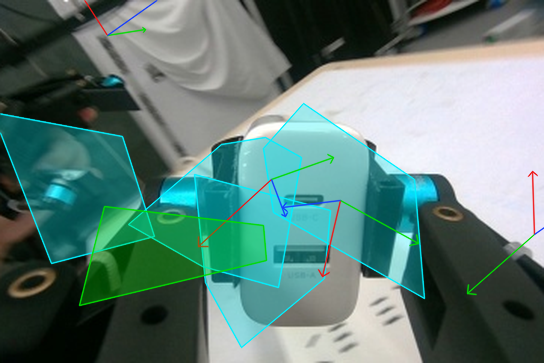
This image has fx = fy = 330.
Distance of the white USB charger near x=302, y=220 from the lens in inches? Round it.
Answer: Maybe 4 inches.
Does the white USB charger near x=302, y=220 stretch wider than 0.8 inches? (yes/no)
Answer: Yes
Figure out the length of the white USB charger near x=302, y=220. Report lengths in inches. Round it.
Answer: It's about 2 inches long.
